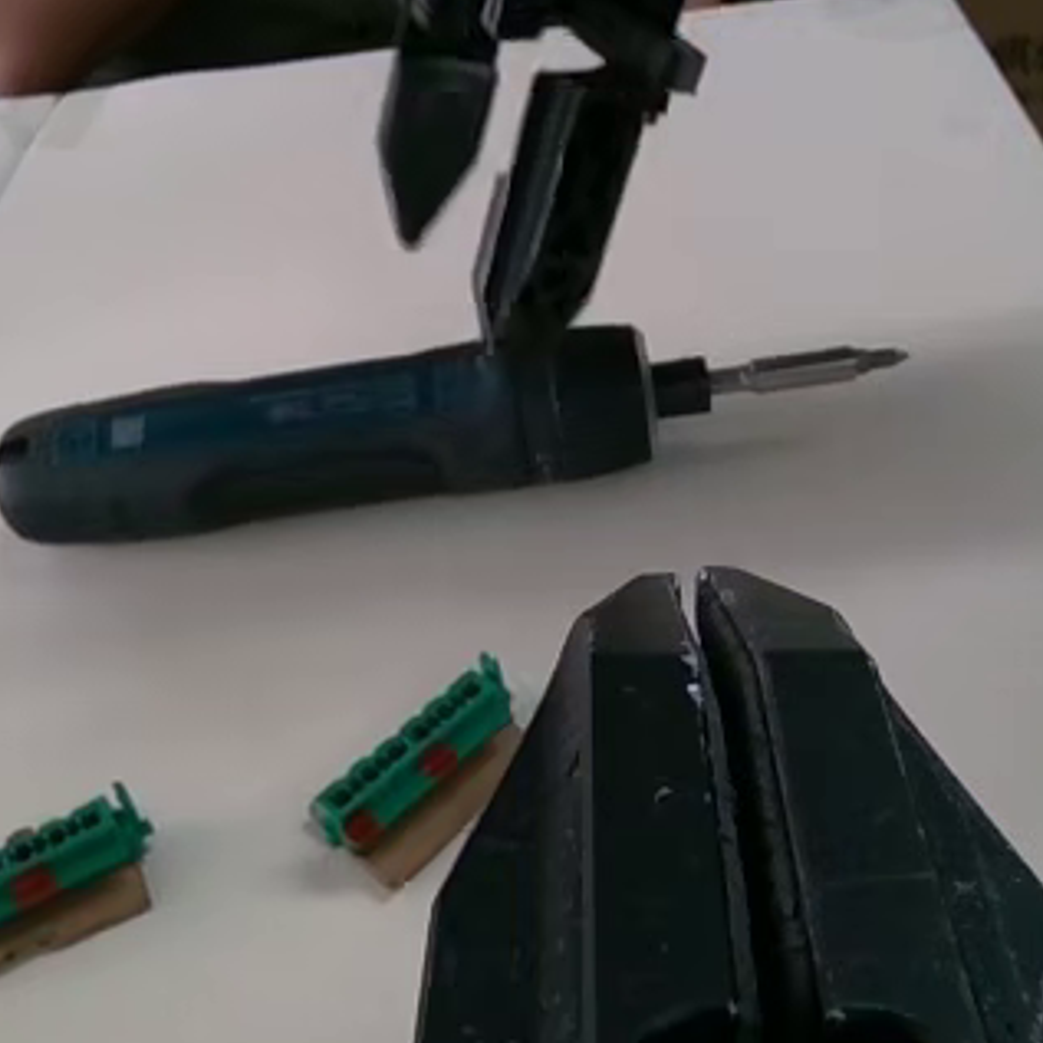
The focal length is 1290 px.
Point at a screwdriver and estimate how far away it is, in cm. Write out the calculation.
Position in the image: (215, 455)
Edges: (438, 349), (459, 492)
Apparent span = √((459 - 438)² + (492 - 349)²) = 145 px
Physical span ≈ 3.7 cm
Depth = focal length × physical span / apparent span = 1290 × 3.7 / 145 = 32.9 cm
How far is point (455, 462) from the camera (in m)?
0.328
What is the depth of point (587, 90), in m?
0.290
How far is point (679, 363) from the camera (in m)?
0.340
